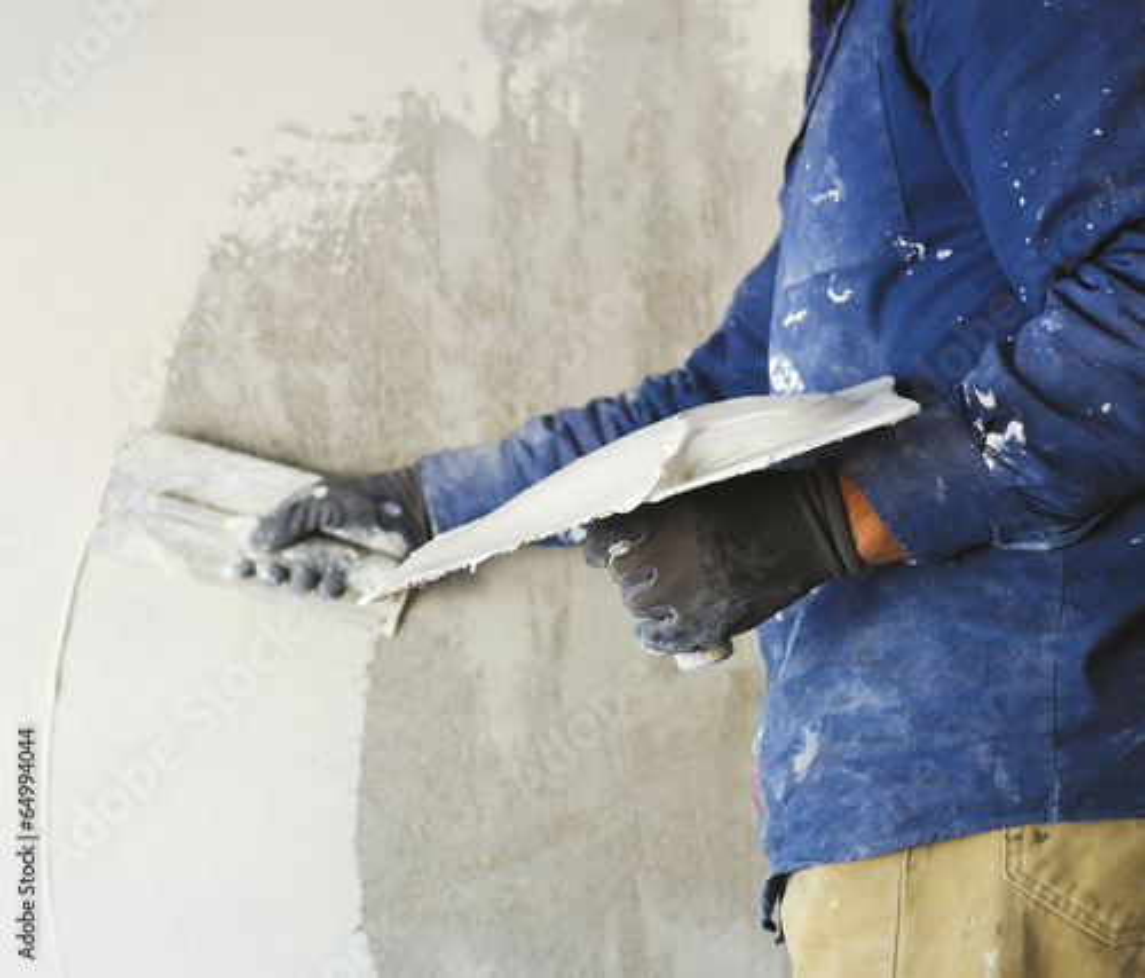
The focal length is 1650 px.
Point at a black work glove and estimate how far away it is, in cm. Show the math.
Position in the image: (724, 555)
Endpoints: (621, 587), (846, 518)
Apparent size = sqrt((846 - 621)^2 + (587 - 518)^2) = 235 px
Actual size ≈ 13.5 cm
Distance = focal length * actual size / apparent size = 1650 * 13.5 / 235 = 94.8 cm
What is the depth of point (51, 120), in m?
1.34
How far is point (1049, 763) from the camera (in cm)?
92.9
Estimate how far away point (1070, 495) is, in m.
0.89
